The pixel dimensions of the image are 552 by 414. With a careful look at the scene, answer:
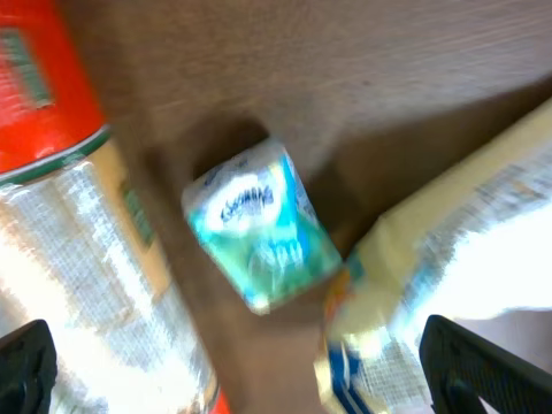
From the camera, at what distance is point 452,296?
18.6 cm

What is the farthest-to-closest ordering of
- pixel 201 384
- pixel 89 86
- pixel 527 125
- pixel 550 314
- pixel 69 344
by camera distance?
1. pixel 550 314
2. pixel 201 384
3. pixel 527 125
4. pixel 69 344
5. pixel 89 86

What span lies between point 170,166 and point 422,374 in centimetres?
16.4

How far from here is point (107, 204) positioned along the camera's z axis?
5.96 inches

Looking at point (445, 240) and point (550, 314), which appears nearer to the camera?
point (445, 240)

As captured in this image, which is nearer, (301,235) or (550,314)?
(301,235)

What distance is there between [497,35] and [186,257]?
0.186m

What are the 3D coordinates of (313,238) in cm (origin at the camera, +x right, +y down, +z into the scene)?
(1.7, 1.5, 18.2)

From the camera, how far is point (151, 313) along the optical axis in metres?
0.184

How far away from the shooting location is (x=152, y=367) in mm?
198

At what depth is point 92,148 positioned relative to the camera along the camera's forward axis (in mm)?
141

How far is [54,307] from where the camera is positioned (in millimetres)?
160

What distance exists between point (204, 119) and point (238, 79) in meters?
0.023

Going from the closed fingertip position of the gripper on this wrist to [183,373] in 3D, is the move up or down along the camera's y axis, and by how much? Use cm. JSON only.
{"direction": "down", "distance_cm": 6.2}

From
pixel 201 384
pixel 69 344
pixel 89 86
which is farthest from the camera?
pixel 201 384

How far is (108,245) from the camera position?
156 millimetres

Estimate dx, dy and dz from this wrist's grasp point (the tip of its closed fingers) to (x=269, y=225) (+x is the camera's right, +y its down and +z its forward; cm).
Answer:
(0.7, -2.5, 7.5)

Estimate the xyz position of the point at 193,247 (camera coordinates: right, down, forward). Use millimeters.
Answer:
(-46, 22, 203)

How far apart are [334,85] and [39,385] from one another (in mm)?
158

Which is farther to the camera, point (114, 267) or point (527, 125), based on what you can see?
point (527, 125)

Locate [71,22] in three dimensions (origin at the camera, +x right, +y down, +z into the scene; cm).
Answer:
(-8.0, -7.2, 13.8)

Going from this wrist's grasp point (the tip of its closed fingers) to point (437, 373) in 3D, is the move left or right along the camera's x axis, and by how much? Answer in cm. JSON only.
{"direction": "right", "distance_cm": 4.9}

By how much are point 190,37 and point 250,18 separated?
0.084 feet

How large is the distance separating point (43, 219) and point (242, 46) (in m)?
0.107

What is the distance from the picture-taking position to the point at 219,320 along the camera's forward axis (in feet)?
0.770

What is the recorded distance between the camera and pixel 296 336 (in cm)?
25.6

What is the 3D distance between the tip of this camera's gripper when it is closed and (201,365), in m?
0.144
